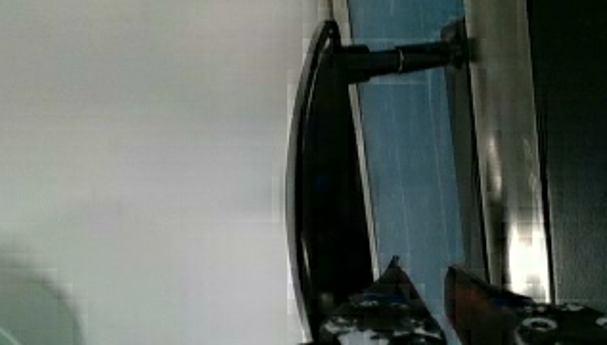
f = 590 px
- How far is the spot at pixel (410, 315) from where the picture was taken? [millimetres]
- The z-distance from the camera to the spot at pixel (410, 315) is 131 millimetres.
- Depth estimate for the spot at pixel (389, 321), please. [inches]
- Relative to the camera, the spot at pixel (389, 321) sits at a depth of 5.0 inches.
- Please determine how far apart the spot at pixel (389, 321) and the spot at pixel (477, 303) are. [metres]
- The real-world distance between the spot at pixel (389, 321) and the spot at pixel (477, 303) is approximately 0.033 metres.
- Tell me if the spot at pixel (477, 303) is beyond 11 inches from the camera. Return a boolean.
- False
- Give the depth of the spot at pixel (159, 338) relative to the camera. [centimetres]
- The depth of the spot at pixel (159, 338) is 35.8 centimetres.
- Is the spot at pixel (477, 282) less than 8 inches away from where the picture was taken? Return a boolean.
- True
